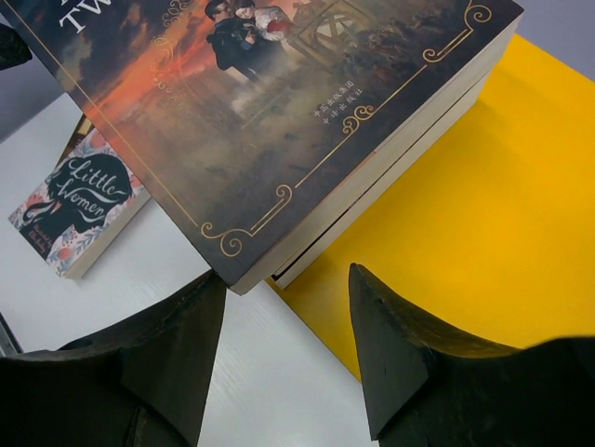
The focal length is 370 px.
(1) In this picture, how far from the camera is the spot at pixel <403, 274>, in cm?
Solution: 17.7 cm
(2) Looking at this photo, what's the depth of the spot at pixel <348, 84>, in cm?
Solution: 13.1 cm
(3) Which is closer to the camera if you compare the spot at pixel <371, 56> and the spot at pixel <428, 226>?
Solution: the spot at pixel <371, 56>
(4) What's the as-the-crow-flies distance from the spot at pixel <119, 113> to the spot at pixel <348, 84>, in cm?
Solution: 9.0 cm
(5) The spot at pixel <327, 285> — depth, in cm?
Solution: 18.1 cm
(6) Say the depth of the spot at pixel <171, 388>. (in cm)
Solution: 8.5 cm
